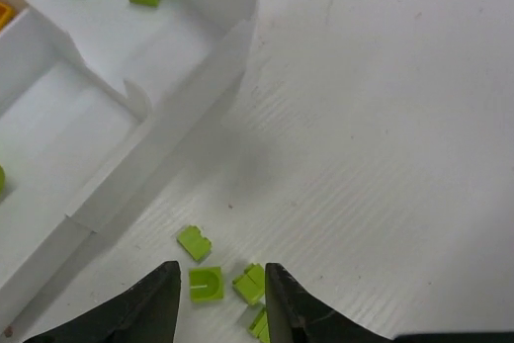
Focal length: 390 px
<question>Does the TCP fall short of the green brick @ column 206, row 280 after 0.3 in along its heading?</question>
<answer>yes</answer>
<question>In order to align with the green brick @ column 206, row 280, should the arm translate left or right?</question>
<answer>left</answer>
